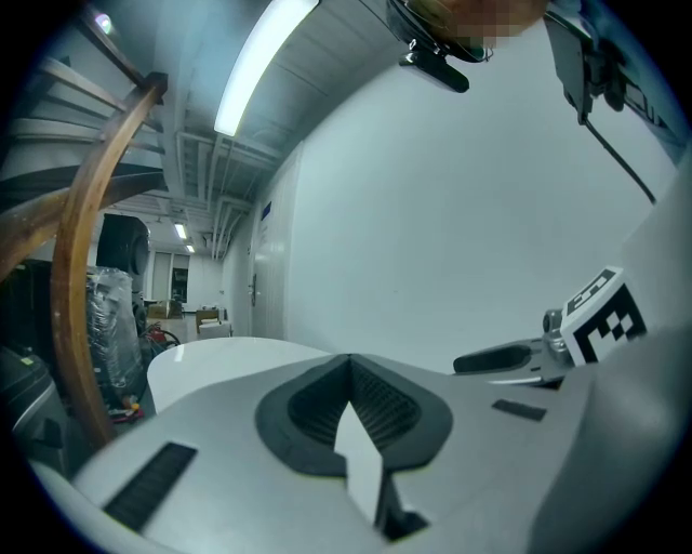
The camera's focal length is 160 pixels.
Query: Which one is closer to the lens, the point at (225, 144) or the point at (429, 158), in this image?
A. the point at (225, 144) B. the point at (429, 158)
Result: B
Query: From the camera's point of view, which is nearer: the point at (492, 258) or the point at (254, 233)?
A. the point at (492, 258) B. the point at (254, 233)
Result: A
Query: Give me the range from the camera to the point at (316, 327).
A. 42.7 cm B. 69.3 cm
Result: B
